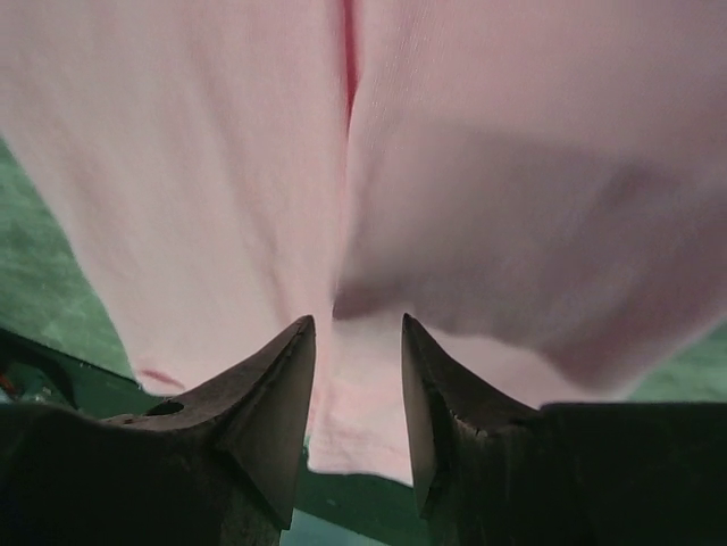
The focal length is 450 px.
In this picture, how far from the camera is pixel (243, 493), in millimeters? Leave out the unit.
74
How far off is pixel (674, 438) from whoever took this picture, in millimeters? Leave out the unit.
32
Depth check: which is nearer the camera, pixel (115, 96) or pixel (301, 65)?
pixel (301, 65)
